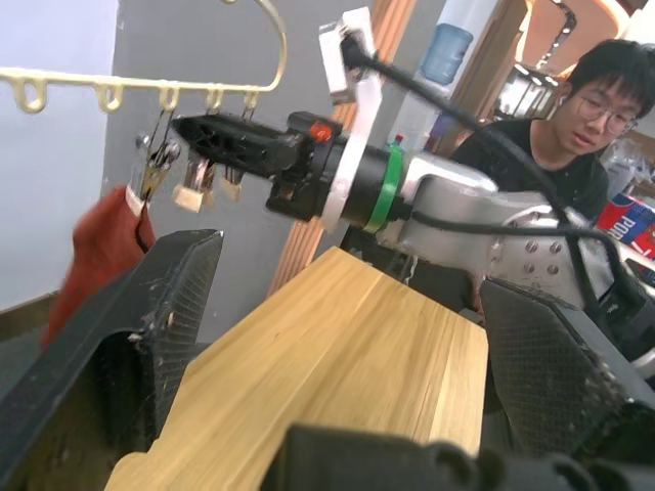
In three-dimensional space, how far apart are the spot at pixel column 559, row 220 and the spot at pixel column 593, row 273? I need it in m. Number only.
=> 0.037
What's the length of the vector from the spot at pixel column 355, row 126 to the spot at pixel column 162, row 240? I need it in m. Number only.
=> 0.167
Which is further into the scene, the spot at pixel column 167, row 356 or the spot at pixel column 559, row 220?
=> spot at pixel column 559, row 220
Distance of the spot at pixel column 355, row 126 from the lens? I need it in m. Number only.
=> 0.228
